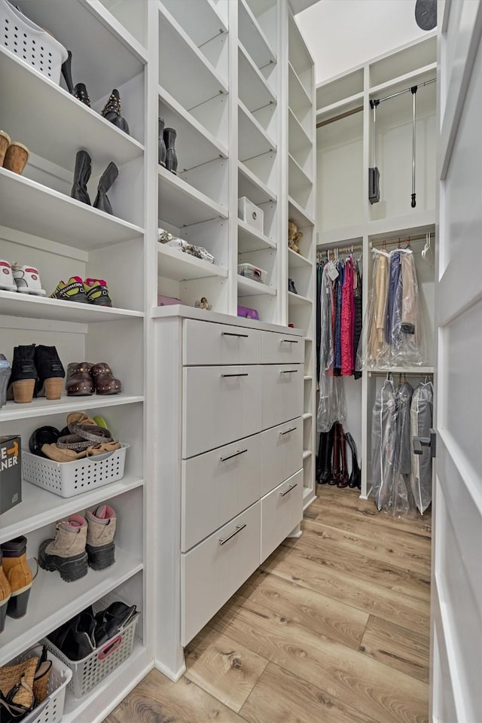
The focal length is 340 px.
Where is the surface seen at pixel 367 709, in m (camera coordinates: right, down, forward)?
(0.38, 1.04, 1.01)

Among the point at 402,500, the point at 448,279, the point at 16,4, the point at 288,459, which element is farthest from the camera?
the point at 402,500

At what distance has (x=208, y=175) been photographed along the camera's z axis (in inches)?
62.0

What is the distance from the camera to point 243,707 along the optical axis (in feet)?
3.30

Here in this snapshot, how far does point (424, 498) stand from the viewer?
7.22 ft

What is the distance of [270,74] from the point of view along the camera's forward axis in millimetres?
1926

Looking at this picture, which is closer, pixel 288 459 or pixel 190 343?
pixel 190 343

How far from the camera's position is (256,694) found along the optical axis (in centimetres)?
105

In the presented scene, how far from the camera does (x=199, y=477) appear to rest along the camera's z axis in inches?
45.8

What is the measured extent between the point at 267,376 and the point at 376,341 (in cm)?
118

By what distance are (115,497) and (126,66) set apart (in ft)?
4.84

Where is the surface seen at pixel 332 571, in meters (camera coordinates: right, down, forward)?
(0.44, 1.02, 1.64)

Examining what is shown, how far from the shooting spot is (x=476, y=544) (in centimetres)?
40

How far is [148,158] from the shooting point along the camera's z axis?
44.5 inches

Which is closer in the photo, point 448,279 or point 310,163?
point 448,279

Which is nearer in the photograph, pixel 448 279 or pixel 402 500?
pixel 448 279

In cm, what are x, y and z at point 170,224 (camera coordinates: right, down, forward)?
(-34, -66, 163)

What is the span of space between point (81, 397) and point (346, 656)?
4.19ft

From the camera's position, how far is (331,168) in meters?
2.86

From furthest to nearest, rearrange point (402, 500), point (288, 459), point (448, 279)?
point (402, 500)
point (288, 459)
point (448, 279)

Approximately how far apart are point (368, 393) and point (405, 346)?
43cm

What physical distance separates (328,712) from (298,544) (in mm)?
876

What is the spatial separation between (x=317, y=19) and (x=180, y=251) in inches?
91.2
